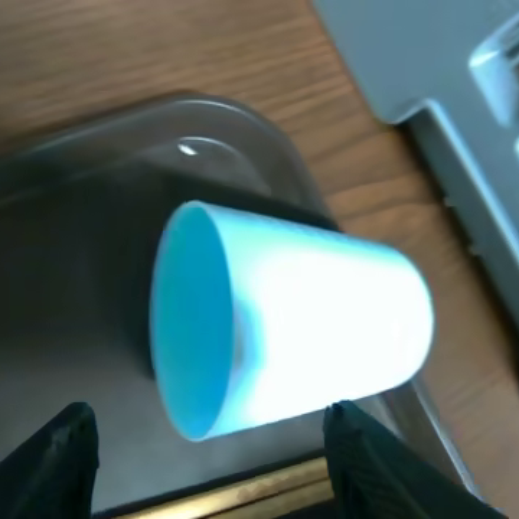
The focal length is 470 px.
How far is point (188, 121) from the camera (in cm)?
21.5
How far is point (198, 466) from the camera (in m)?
0.183
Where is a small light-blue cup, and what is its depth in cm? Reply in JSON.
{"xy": [289, 339], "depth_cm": 13.1}
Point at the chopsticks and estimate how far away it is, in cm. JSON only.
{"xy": [251, 489], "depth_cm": 18.4}
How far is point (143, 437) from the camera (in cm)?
18.0
